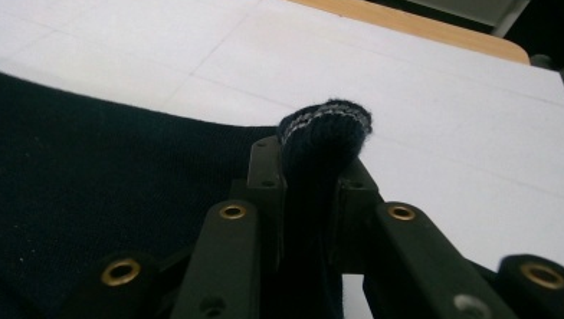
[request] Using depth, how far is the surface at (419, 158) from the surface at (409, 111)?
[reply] 0.046m
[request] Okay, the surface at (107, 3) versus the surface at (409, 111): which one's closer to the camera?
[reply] The surface at (409, 111)
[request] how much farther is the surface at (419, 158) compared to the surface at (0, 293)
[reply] 0.083m
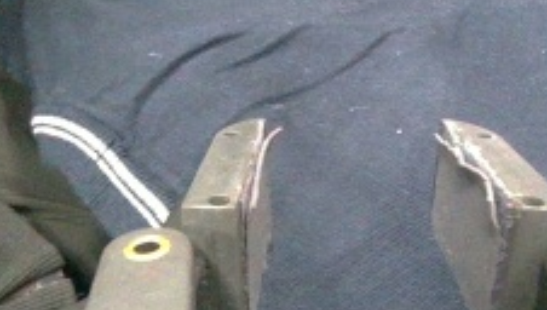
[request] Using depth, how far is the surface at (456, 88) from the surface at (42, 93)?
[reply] 0.188m
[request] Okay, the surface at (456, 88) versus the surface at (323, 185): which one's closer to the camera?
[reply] The surface at (323, 185)
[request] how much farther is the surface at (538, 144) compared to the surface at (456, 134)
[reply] 0.093m
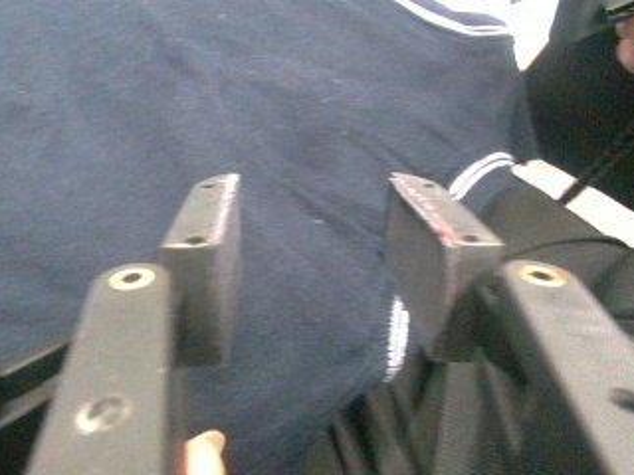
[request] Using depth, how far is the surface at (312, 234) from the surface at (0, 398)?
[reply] 0.131m
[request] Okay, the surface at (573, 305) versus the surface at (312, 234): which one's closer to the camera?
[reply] The surface at (573, 305)
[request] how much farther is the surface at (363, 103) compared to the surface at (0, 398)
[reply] 0.189m
